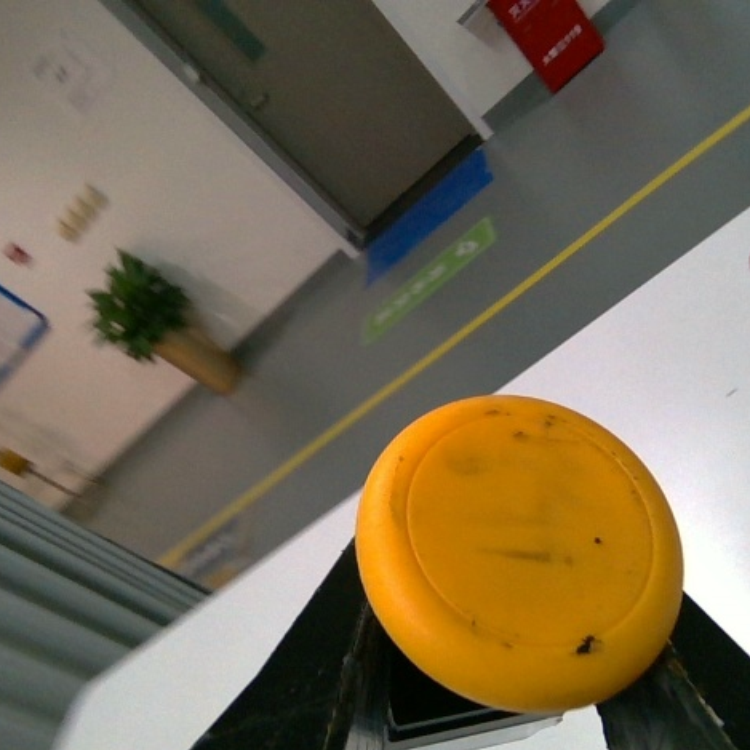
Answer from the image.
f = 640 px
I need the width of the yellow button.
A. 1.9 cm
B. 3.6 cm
B
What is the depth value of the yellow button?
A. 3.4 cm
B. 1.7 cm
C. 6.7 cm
C
